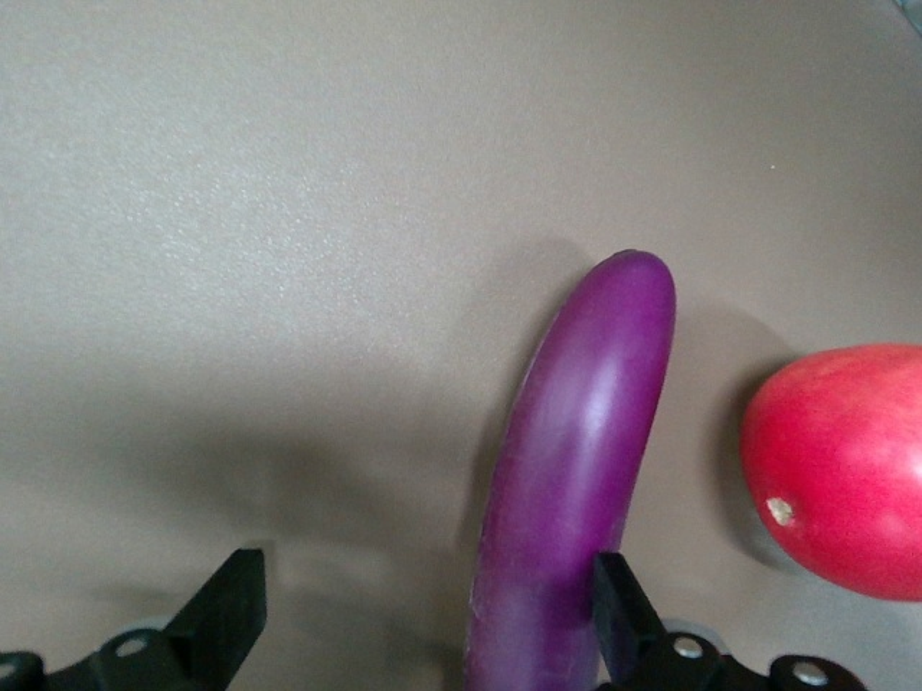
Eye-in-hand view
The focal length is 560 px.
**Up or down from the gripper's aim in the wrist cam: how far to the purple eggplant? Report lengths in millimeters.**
Nudge it 32 mm up.

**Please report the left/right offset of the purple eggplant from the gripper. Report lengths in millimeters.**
Close to 36 mm to the right.

